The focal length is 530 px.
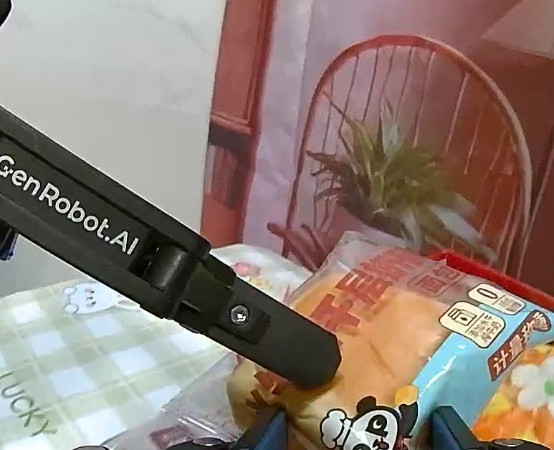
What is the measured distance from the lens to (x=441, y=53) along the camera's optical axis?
2.009ft

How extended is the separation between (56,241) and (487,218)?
553mm

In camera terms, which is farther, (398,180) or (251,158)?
(251,158)

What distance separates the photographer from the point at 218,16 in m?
1.183

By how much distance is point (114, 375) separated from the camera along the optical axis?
0.444 metres

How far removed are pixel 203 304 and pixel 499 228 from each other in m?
0.527

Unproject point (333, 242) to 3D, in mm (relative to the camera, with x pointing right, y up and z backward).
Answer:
(83, -26, -795)

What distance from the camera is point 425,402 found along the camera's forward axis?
128 mm

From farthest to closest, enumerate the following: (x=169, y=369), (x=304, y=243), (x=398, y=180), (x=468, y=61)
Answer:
(x=304, y=243), (x=398, y=180), (x=468, y=61), (x=169, y=369)

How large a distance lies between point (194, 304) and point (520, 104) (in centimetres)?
52.4

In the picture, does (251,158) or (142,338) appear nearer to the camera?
(142,338)

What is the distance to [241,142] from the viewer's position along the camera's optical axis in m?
1.011

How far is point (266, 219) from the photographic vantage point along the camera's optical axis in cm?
96.6

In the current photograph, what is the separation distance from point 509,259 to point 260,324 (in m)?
0.517

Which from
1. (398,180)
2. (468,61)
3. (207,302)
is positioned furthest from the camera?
(398,180)

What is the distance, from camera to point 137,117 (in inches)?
48.03

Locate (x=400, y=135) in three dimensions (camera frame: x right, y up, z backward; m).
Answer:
(0.156, 0.117, -0.677)

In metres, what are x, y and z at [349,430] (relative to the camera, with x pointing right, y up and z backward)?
(0.018, -0.052, -0.128)

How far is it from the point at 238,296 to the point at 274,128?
2.701 feet

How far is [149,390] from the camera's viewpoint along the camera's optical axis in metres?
0.432

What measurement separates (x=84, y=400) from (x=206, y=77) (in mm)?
955

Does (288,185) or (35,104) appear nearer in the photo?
(288,185)

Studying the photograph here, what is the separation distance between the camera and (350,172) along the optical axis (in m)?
0.757
